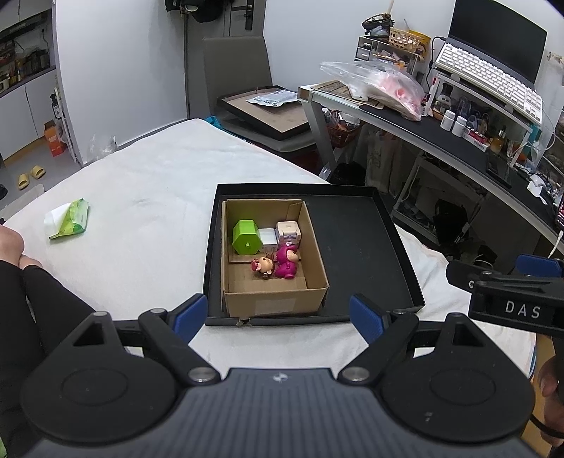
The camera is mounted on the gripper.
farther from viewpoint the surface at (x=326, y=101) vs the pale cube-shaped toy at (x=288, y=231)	The surface at (x=326, y=101)
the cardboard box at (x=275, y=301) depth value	15.0 inches
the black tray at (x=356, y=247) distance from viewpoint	22.6 inches
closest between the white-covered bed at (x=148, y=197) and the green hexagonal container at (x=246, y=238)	The green hexagonal container
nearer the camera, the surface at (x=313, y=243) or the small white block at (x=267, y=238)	The surface at (x=313, y=243)
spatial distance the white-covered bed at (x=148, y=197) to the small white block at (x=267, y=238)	13.9 inches
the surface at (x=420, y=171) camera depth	39.3 inches
